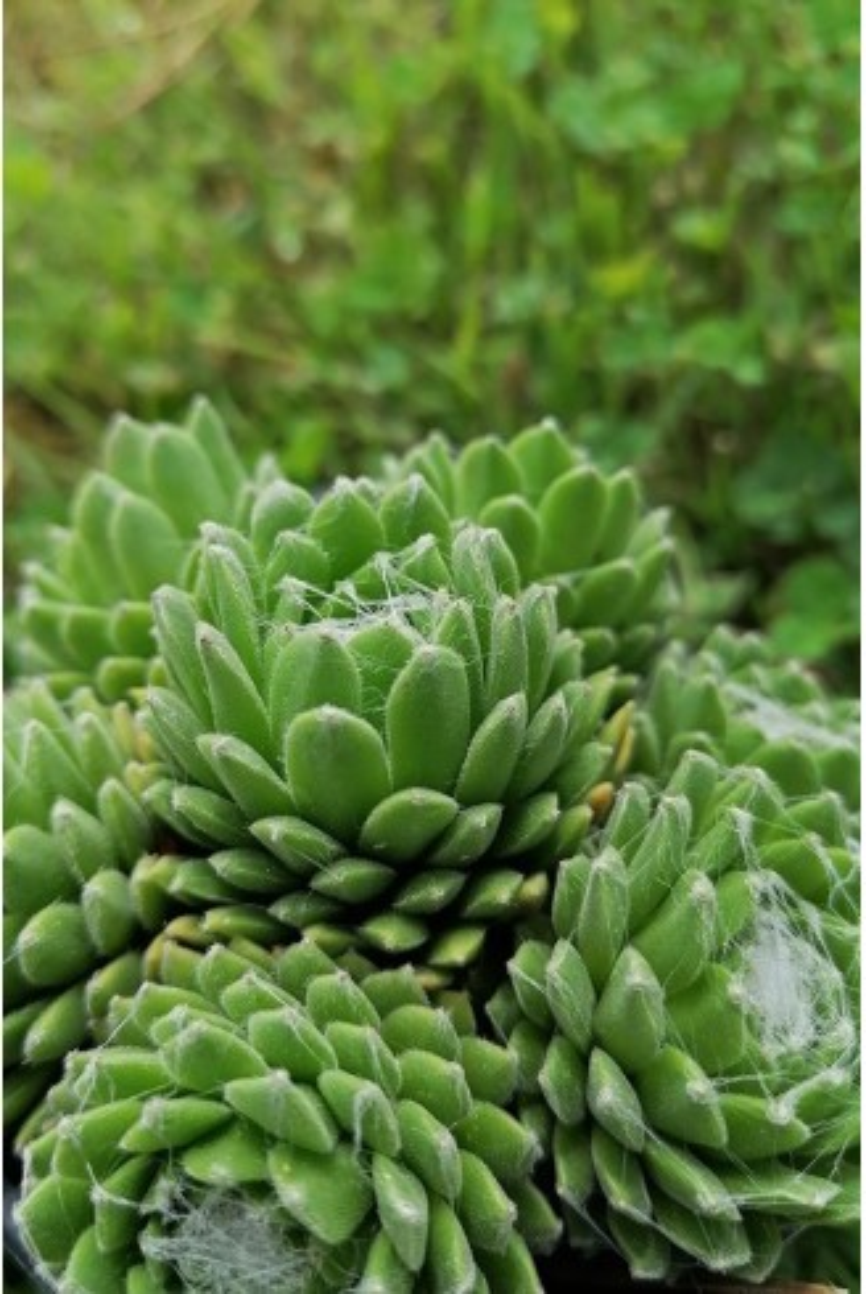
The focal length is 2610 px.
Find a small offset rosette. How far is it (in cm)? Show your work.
Pixel: (128, 550)
Edge pixels: (51, 682), (209, 405)
Apparent size = sqrt((209 - 51)^2 + (682 - 405)^2) = 319 px
Real size ≈ 3.2 cm
Distance from the camera = focal length * real size / apparent size = 2610 * 3.2 / 319 = 26.2 cm
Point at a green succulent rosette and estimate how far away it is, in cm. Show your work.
Pixel: (376, 746)
Edge pixels: (149, 719), (619, 767)
Apparent size = sqrt((619 - 149)^2 + (767 - 719)^2) = 472 px
Real size ≈ 4.0 cm
Distance from the camera = focal length * real size / apparent size = 2610 * 4.0 / 472 = 22.1 cm
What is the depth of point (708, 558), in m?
0.349
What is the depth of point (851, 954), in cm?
22.6
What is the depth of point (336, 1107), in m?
0.206
